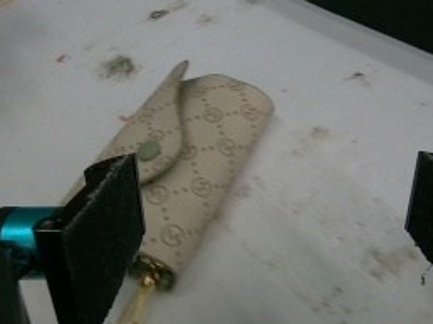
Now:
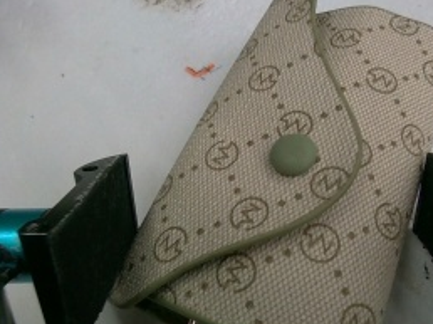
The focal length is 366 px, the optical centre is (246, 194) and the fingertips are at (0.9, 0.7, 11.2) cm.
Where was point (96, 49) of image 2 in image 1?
[65, 107]
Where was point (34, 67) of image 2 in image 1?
[24, 120]
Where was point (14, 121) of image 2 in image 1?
[8, 153]
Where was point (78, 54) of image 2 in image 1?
[53, 111]
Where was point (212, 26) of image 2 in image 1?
[140, 90]
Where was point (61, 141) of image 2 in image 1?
[37, 163]
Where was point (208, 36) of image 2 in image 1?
[136, 97]
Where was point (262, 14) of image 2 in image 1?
[160, 83]
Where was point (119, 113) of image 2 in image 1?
[75, 145]
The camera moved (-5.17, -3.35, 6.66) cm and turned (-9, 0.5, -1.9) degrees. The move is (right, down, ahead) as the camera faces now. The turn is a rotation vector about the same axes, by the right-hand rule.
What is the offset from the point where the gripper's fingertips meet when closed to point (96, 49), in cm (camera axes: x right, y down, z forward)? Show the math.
Match in image 1: (65, 107)
Lens distortion: small
With the camera's turn undone = (65, 107) rotated by (9, -0.5, 1.9) degrees = (55, 36)
Disparity in x = 55 - 96 = -41 px
Pixels from centre = 55 - 246 = -191 px
Depth = (focal length × move right - pixels from centre × move ahead) / disparity = (366 × (-5.17) - (-191) × 6.66) / (-41) = (-1892.22 - (-1272.06)) / (-41) = -620.16 / (-41) = 15.1 cm
Right of the camera = (x - centre x) × depth / focal length = (96 - 246) × 15.1 / 366 = -6.2 cm
Down from the camera = (y - centre y) × depth / focal length = (49 - 194) × 15.1 / 366 = -6.0 cm
Offset = (right, down, depth) - fingertips = (-6.2, -6.0, 15.1) - (0.9, 0.7, 11.2) = (-7.1, -6.7, 3.9) cm
Would closing now pinch that exact spot? no
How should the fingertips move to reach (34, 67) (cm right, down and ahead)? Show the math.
Match in image 1: (24, 120)
Lens distortion: small, but there's too little parallax to triangulate reliably
Estimated depth ≈ 14.9 cm
Right of the camera = (x - centre x) × depth / focal length = (34 - 246) × 14.9 / 366 = -8.6 cm
Down from the camera = (y - centre y) × depth / focal length = (67 - 194) × 14.9 / 366 = -5.2 cm
Offset = (right, down, depth) - fingertips = (-8.6, -5.2, 14.9) - (0.9, 0.7, 11.2) = (-9.5, -5.9, 3.7) cm
Would closing now pinch that exact spot? no
